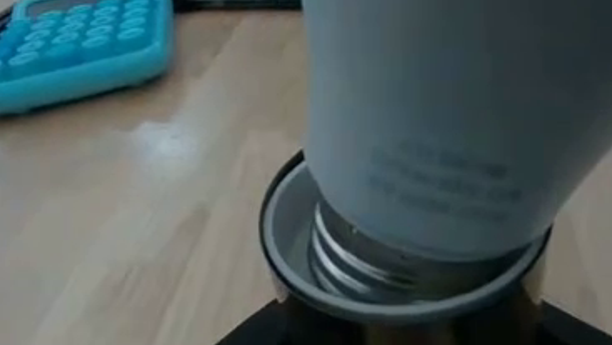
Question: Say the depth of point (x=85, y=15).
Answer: roughly 0.360 m

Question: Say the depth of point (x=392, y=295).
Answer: roughly 0.069 m

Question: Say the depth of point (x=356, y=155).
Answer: roughly 0.063 m

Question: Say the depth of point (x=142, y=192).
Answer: roughly 0.229 m

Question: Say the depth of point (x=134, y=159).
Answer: roughly 0.254 m

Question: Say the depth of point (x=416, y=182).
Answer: roughly 0.061 m

